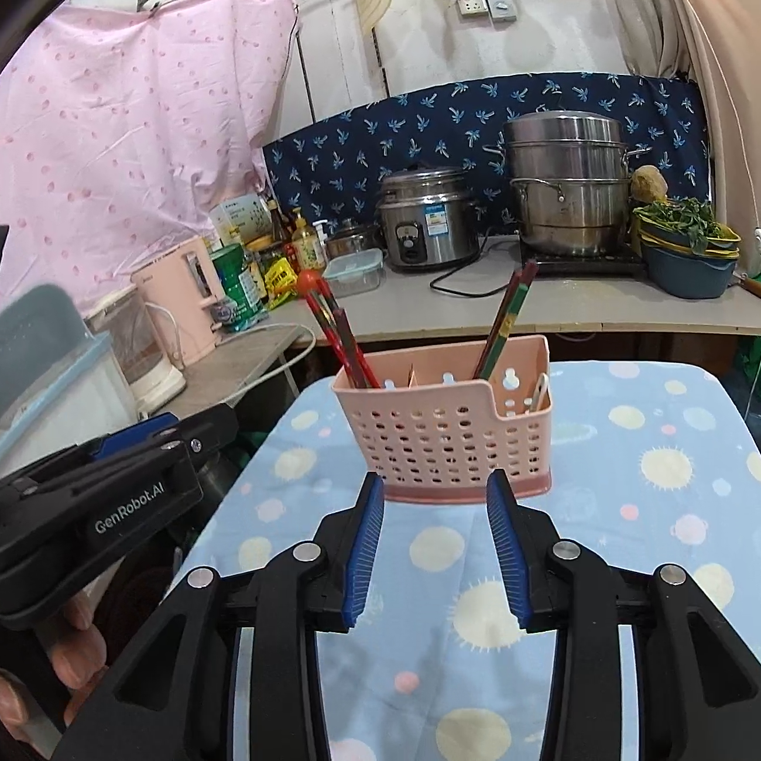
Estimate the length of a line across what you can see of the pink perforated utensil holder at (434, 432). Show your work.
Actual size ≈ 17.6 cm
Opposite edges: (355, 435), (551, 413)
Size in the image = √((551 - 355)² + (435 - 413)²) = 197 px
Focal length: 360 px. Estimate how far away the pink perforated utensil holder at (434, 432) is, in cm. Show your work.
Depth = focal length × actual size / size in the image = 360 × 17.6 / 197 = 32.2 cm
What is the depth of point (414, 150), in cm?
91.3
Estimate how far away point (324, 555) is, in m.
0.075
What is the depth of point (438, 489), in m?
0.351
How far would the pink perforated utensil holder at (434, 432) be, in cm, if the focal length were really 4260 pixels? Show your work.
Depth = focal length × actual size / size in the image = 4260 × 17.6 / 197 = 380.6 cm
